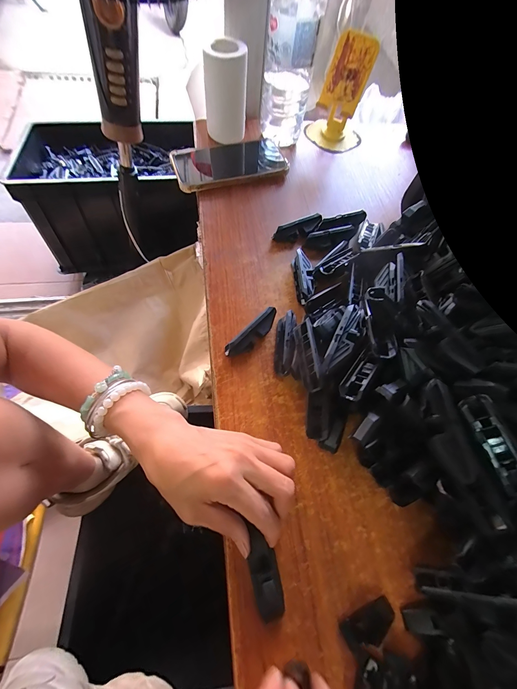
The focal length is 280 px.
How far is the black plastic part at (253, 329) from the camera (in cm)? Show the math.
Endpoints: (226, 356), (276, 310)
True span: about 7.3 cm
Span in the image = sqrt((276 - 226)^2 + (356 - 310)^2) = 68 px
Depth = focal length * true span / span in the image = 280 * 7.3 / 68 = 30.1 cm
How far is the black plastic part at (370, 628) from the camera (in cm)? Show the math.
Endpoints: (344, 640), (394, 612)
True span: about 4.3 cm
Span in the image = sqrt((394 - 344)^2 + (640 - 612)^2) = 57 px
Depth = focal length * true span / span in the image = 280 * 4.3 / 57 = 21.1 cm
